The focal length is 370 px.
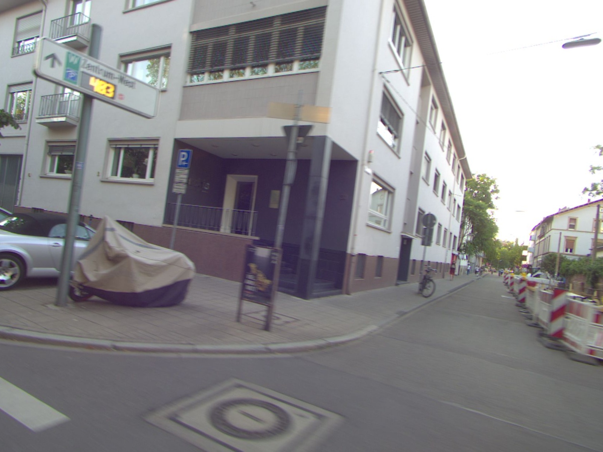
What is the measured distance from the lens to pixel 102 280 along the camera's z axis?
5558mm

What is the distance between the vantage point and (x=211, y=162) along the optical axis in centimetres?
1354

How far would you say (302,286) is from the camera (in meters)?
9.38

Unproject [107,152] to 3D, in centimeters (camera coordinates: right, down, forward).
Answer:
(-719, -261, 1349)

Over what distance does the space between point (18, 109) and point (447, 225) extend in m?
30.1

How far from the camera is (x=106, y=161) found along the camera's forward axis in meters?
13.5

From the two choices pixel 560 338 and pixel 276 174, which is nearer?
pixel 560 338

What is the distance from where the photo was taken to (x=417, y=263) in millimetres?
21743

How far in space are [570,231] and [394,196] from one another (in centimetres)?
5753

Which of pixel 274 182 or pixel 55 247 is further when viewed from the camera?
pixel 274 182

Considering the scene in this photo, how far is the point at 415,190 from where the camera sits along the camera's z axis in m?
20.0

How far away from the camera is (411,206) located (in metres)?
19.9

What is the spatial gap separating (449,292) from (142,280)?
18.3m

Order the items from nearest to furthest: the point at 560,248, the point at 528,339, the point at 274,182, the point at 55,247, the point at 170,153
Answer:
the point at 55,247
the point at 528,339
the point at 170,153
the point at 274,182
the point at 560,248

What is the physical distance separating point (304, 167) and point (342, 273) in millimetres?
3614

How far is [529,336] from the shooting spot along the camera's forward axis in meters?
9.37

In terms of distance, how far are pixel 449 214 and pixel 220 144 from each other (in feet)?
82.9

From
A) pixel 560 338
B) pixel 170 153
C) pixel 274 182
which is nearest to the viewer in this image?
pixel 560 338

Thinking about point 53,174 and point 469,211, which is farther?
point 469,211

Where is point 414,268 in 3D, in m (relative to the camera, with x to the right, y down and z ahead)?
(6.36, 2.33, 21.33)

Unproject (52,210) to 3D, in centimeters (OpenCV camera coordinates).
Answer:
(-1013, -62, 1466)

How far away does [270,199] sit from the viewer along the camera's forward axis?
13.1 metres

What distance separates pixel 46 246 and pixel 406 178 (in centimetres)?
1458
